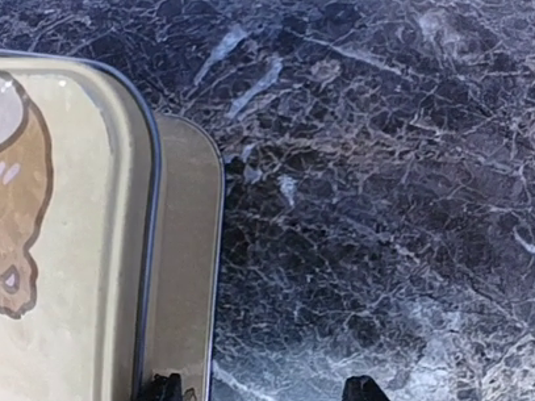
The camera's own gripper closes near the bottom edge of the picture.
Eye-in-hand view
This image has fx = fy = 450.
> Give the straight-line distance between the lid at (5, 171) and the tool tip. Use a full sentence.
The gap from the gripper tips to the lid at (5, 171) is around 7.4 centimetres.
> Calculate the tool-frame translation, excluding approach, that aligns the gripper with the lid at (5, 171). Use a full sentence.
To center the lid at (5, 171) on the tool axis, the gripper moves 5.3 centimetres left and 5.1 centimetres up.
